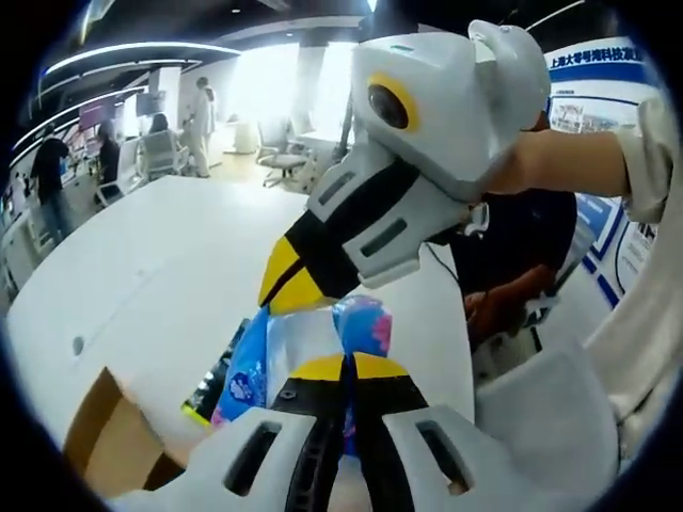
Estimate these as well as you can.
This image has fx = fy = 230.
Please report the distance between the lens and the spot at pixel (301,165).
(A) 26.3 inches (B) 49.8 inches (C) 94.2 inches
C

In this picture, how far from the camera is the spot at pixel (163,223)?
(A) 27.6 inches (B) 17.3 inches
B

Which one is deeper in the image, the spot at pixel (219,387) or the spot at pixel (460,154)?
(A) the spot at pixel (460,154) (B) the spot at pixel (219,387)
B

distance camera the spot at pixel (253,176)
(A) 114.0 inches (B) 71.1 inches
A

